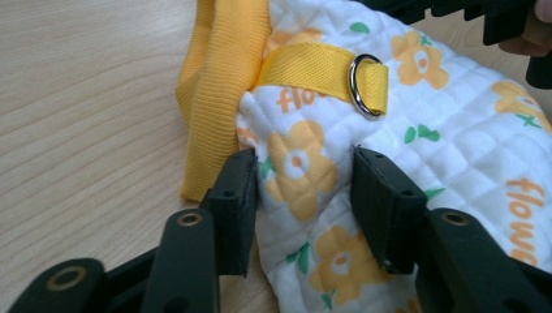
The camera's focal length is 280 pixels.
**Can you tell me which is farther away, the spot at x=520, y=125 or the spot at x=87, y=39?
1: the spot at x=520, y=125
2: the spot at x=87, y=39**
2: the spot at x=87, y=39

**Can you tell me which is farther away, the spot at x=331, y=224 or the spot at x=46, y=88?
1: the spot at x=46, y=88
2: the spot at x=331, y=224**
1: the spot at x=46, y=88

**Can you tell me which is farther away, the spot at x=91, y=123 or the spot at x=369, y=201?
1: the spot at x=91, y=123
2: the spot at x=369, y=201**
1: the spot at x=91, y=123

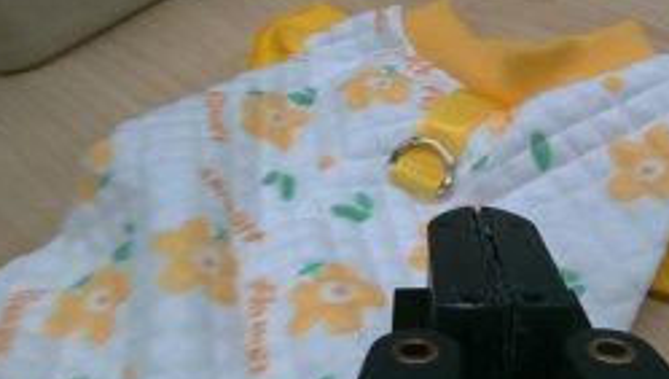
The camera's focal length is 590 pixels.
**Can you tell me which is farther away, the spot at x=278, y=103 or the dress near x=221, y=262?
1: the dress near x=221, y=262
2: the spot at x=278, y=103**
2: the spot at x=278, y=103

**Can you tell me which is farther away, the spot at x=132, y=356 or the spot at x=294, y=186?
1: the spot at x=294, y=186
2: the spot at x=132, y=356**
1: the spot at x=294, y=186

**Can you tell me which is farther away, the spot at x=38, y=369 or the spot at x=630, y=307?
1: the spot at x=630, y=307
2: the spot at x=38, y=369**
2: the spot at x=38, y=369

